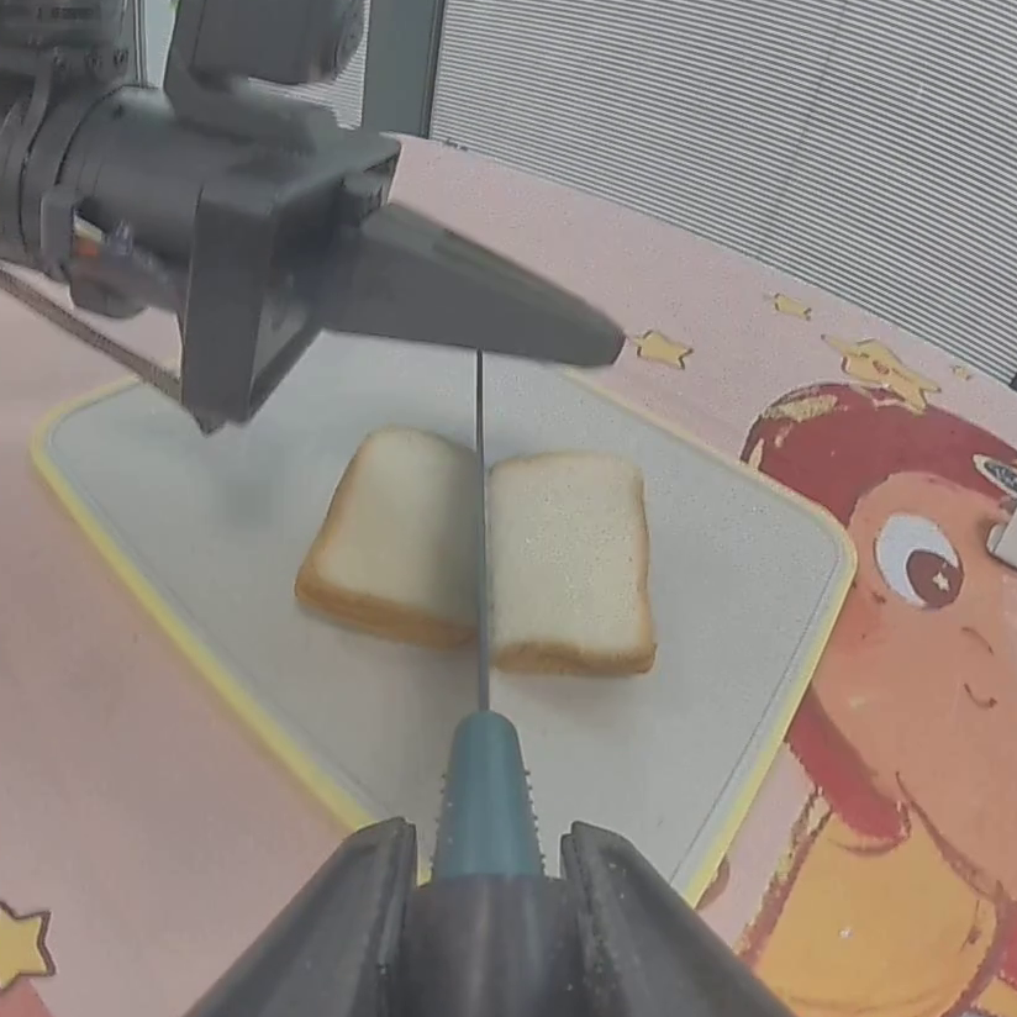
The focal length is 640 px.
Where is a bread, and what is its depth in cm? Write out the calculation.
Pixel: (572, 559)
Endpoints: (489, 568), (649, 561)
Apparent span = sqrt((649 - 489)^2 + (568 - 561)^2) = 160 px
Physical span ≈ 4.7 cm
Distance from the camera = focal length * physical span / apparent span = 640 * 4.7 / 160 = 18.8 cm
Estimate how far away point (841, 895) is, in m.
0.132
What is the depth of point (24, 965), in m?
0.094
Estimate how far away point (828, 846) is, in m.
0.142
